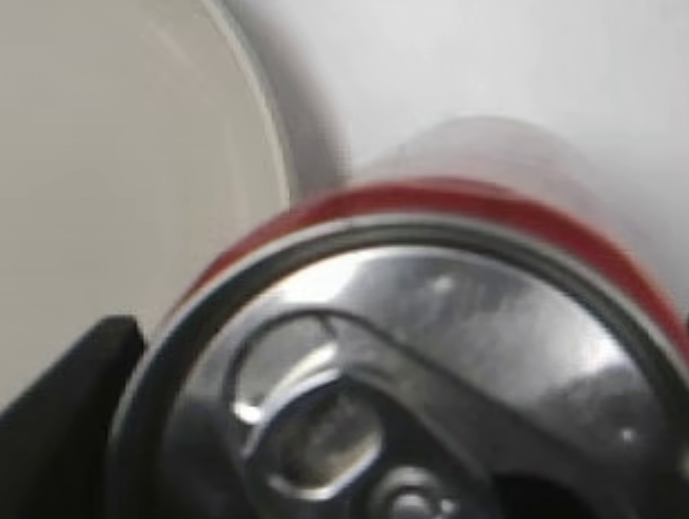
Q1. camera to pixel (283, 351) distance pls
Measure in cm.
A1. 9.1

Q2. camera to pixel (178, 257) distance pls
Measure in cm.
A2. 30.5

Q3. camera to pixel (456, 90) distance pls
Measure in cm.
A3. 28.7

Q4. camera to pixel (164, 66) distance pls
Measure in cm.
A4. 30.3

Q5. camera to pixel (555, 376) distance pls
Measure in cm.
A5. 8.8

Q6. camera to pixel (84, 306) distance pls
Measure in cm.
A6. 31.3

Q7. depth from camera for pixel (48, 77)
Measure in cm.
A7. 31.4

